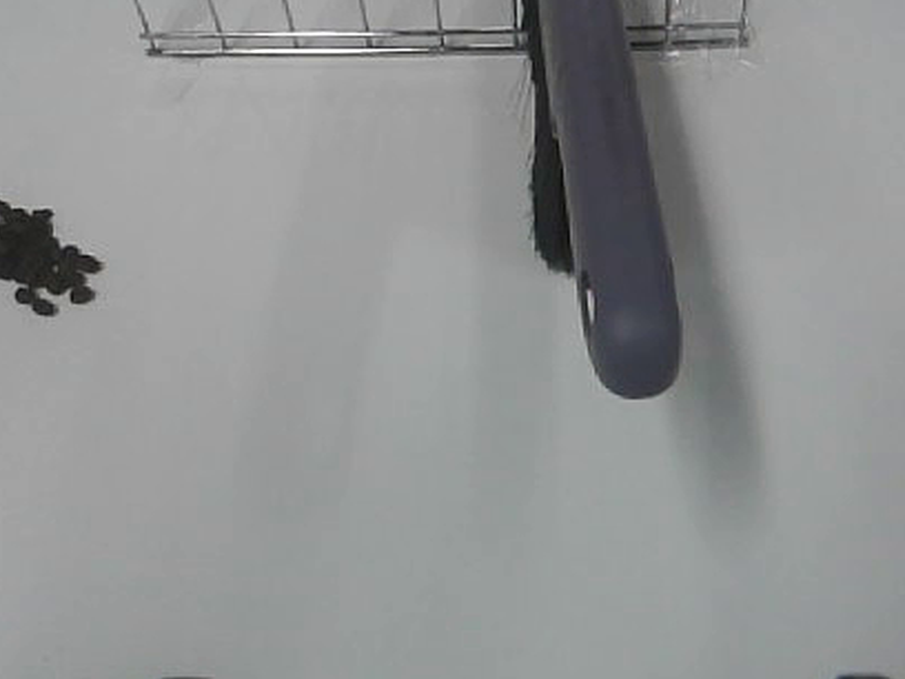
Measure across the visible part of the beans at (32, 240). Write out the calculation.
True size ≈ 4.0 cm
Edges: (9, 281), (50, 210)
Apparent size = √((50 - 9)² + (281 - 210)²) = 82 px
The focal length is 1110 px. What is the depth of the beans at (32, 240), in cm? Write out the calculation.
Distance from the camera = focal length · true size / apparent size = 1110 · 4.0 / 82 = 54.1 cm
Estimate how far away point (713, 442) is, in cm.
44.7
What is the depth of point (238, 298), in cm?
49.2
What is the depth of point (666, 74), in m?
0.537
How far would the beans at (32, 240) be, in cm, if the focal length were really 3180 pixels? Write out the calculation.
Distance from the camera = focal length · true size / apparent size = 3180 · 4.0 / 82 = 155.1 cm
